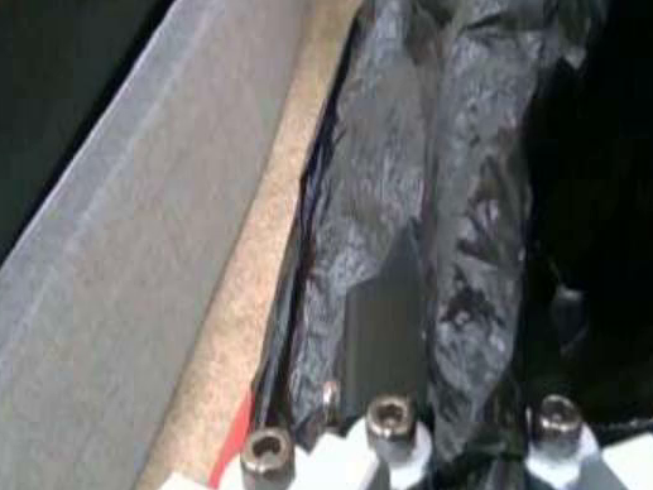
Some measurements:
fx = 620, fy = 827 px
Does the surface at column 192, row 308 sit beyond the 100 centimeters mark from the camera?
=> Nope.
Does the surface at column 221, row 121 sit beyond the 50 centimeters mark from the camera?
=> Yep.
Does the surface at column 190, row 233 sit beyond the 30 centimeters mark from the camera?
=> Yep.
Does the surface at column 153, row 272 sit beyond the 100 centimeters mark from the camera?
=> Nope.
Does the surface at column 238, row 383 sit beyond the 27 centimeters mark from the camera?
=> Yep.
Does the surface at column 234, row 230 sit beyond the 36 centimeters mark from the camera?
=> Yep.
